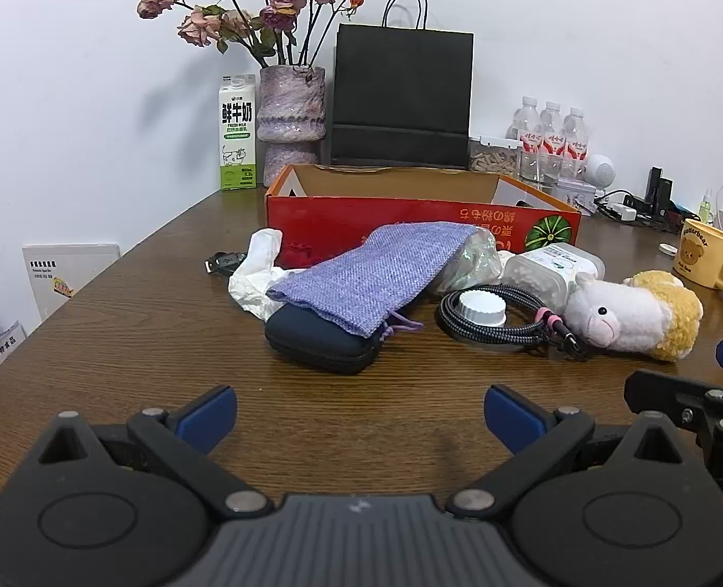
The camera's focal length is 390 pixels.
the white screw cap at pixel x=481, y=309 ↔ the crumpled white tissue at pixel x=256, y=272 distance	6.8 inches
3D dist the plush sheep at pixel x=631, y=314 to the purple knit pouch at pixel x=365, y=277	7.7 inches
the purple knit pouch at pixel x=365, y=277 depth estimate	10.2 inches
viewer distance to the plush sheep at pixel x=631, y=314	9.2 inches
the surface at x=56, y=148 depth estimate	30.1 inches
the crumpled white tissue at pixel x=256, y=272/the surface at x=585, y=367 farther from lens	the crumpled white tissue at pixel x=256, y=272
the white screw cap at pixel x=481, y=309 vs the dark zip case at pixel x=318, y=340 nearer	the dark zip case
